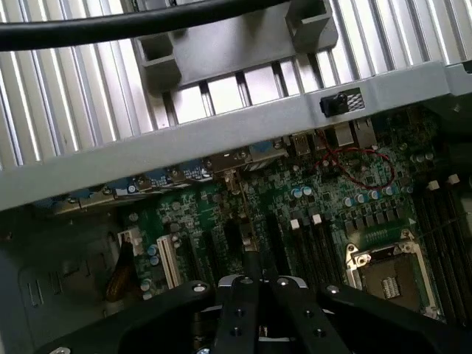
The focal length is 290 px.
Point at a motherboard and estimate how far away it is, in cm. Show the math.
Pixel: (349, 204)
Edges: (121, 216), (462, 216)
Span in the image = 462 - 121 = 341 px
True span ≈ 33.2 cm
Depth = focal length × true span / span in the image = 290 × 33.2 / 341 = 28.2 cm
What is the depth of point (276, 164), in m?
0.28
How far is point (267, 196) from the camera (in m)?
0.28
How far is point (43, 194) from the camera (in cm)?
12.3
